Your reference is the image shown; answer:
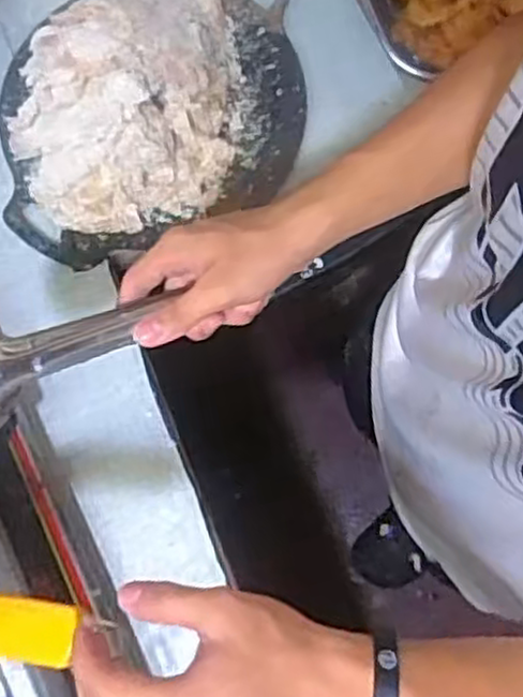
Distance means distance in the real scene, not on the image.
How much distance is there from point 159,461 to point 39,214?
11.34 inches

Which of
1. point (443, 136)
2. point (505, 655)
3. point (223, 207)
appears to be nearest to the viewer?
point (505, 655)

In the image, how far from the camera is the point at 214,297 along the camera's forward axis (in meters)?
0.486

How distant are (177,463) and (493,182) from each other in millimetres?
501

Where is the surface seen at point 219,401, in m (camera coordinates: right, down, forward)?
(-0.074, 0.091, 1.438)

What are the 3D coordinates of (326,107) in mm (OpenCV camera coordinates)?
(76, -284, 878)

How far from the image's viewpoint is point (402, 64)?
2.569ft

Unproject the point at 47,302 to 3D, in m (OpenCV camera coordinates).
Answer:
(-0.220, -0.051, 0.827)

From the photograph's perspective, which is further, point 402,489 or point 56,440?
point 56,440

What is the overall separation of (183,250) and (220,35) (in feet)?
1.513

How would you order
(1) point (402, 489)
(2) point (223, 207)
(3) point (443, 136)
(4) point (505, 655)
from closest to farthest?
(4) point (505, 655) → (3) point (443, 136) → (1) point (402, 489) → (2) point (223, 207)

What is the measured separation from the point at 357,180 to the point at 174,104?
0.397 meters

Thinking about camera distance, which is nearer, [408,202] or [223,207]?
[408,202]

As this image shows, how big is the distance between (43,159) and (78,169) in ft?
0.158

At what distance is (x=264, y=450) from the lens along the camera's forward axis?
1454 mm

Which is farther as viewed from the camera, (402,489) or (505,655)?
(402,489)

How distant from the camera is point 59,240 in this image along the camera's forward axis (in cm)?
82.7

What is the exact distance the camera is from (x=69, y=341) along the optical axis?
1.605ft

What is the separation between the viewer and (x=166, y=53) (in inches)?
30.99

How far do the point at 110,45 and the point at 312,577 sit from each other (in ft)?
3.252

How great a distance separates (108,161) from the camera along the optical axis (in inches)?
31.20

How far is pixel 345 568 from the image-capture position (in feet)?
4.678

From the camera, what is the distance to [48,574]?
2.342ft
